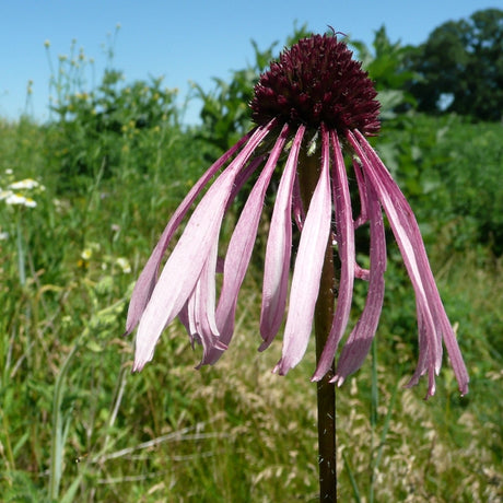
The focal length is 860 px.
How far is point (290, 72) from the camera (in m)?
0.21
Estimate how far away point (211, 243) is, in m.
0.17
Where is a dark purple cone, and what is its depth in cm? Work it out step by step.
Pixel: (317, 89)
Endpoints: (258, 81), (375, 96)
Size in the image = √((375 - 258)² + (96 - 81)²) = 118 px
Physical size ≈ 2.8 cm
Distance from the camera = focal length · physical size / size in the image = 860 · 2.8 / 118 = 20.4 cm
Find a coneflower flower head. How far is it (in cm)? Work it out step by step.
Pixel: (303, 137)
Endpoints: (260, 347), (346, 48)
Size in the image = √((346 - 260)² + (347 - 48)²) = 311 px
Physical size ≈ 6.4 cm
Distance from the camera = focal length · physical size / size in the image = 860 · 6.4 / 311 = 17.7 cm
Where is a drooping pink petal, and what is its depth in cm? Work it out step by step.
Pixel: (416, 271)
Endpoints: (357, 131), (461, 392)
Size in the image = √((461 - 357)² + (392 - 131)²) = 281 px
Physical size ≈ 5.6 cm
Distance from the camera = focal length · physical size / size in the image = 860 · 5.6 / 281 = 17.1 cm
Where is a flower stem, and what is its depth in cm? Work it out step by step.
Pixel: (326, 386)
Endpoints: (326, 502), (328, 246)
Size in the image = √((328 - 326)² + (502 - 246)²) = 256 px
Physical size ≈ 5.1 cm
Distance from the camera = focal length · physical size / size in the image = 860 · 5.1 / 256 = 17.1 cm
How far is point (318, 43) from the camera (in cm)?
21.4
